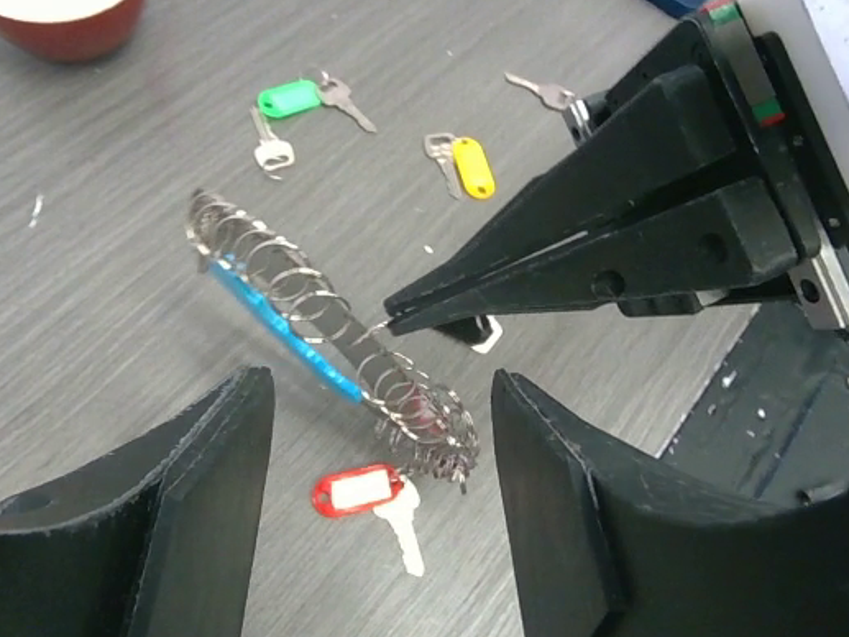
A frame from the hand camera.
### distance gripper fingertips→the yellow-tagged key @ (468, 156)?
I'd put it at 0.322 m.

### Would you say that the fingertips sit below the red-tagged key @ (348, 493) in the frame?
No.

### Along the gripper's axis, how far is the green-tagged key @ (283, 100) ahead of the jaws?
Estimated 0.303 m.

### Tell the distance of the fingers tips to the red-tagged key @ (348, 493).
0.215 m from the fingertips.

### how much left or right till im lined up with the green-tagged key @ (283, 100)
My estimate is 0.070 m to the left.

